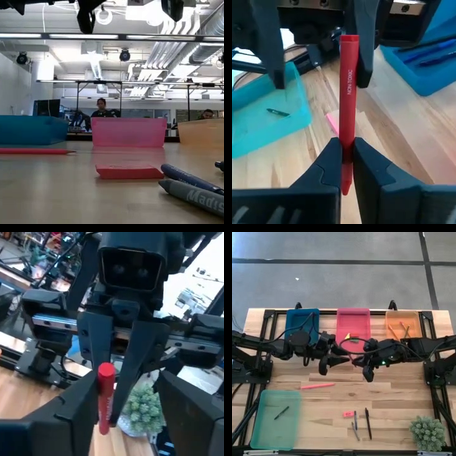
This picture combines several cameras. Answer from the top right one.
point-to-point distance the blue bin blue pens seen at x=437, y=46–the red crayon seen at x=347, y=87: 473 mm
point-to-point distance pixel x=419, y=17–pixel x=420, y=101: 281 mm
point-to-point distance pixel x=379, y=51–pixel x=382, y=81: 111 mm
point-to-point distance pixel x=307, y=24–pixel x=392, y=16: 71 mm
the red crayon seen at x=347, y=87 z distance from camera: 91 mm
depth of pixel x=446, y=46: 483 mm
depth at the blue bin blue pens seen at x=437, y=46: 488 mm
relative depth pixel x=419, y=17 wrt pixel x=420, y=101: -259 mm
